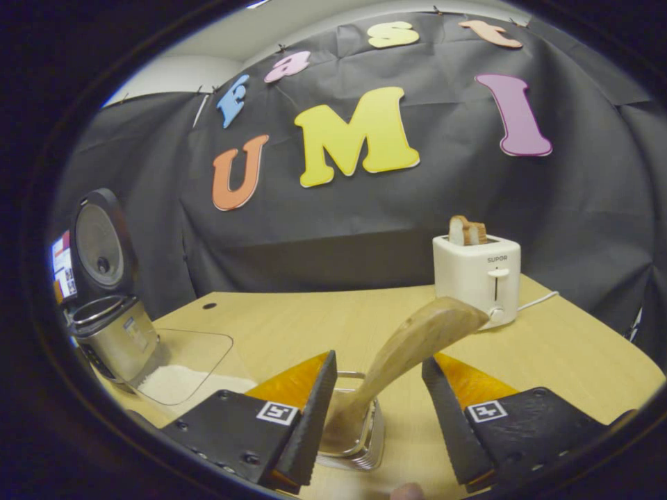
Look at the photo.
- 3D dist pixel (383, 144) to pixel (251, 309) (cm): 62
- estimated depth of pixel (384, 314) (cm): 45
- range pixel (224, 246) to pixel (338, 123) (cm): 65
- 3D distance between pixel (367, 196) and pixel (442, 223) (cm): 21
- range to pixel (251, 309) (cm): 62
